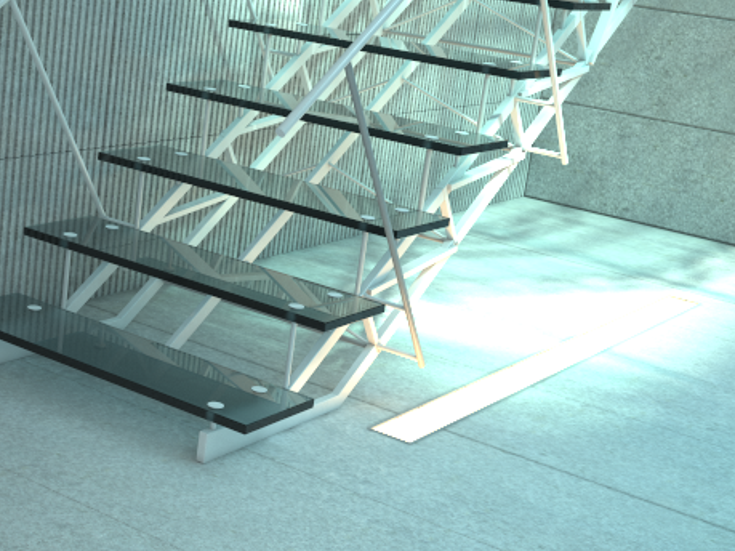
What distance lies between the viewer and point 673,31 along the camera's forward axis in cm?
543

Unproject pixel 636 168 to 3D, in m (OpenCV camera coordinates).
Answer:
(1.02, -0.41, 5.58)

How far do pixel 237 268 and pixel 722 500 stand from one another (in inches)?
43.3

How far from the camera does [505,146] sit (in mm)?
3308

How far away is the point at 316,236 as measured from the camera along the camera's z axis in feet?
14.9

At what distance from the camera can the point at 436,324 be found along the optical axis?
387 centimetres

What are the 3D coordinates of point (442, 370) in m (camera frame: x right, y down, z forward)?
(0.18, 0.23, 3.49)

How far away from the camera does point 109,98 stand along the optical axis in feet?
11.5

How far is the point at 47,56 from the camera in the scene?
129 inches

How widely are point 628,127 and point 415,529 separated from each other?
328 cm

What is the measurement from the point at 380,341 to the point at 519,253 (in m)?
1.70

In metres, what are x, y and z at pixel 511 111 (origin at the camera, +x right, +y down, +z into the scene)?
(0.35, -0.40, 3.50)

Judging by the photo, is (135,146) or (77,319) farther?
(135,146)

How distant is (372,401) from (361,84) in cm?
159

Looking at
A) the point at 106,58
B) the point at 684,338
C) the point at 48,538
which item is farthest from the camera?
the point at 684,338

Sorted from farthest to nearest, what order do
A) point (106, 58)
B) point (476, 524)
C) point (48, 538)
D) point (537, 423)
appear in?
point (106, 58) > point (537, 423) > point (476, 524) > point (48, 538)

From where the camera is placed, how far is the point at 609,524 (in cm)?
275

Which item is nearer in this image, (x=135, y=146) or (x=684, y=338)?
(x=135, y=146)

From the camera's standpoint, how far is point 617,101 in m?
5.58

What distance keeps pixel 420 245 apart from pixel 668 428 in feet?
5.14

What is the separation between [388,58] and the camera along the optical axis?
4634 mm

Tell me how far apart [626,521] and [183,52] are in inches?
67.4

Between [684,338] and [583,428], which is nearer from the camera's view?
[583,428]
